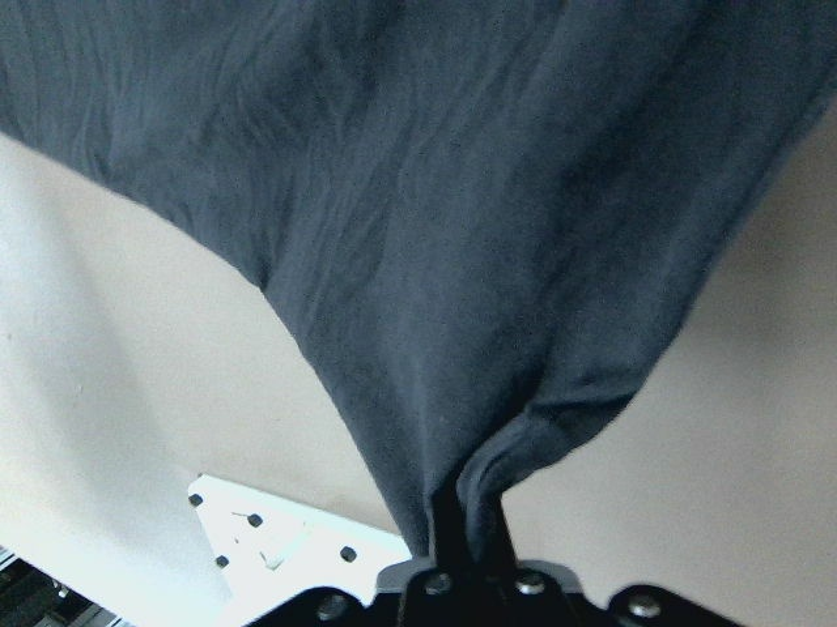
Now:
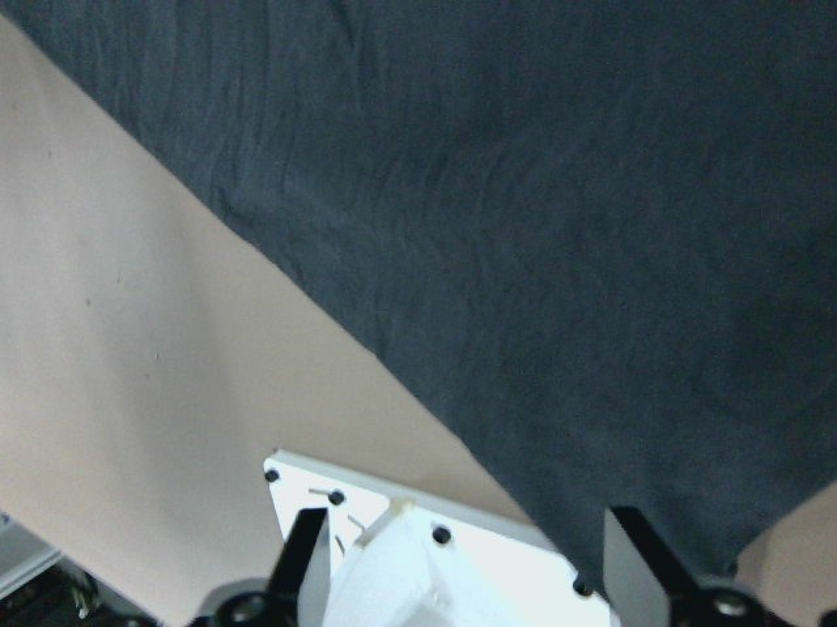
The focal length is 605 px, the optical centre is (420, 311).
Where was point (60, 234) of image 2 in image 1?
out of view
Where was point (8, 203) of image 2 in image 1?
out of view
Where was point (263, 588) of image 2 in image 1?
on the gripper
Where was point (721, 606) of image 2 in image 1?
on the gripper
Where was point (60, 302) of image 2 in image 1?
out of view
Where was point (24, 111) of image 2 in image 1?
out of view
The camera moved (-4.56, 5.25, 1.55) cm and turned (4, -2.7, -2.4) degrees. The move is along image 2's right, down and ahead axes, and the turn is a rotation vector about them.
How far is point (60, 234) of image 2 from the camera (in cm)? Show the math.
Same point in image 1: out of view, so can't triangulate
Depth ~ 51.5 cm
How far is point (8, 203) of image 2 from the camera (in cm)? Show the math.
Same point in image 1: out of view, so can't triangulate
Depth ~ 55.3 cm
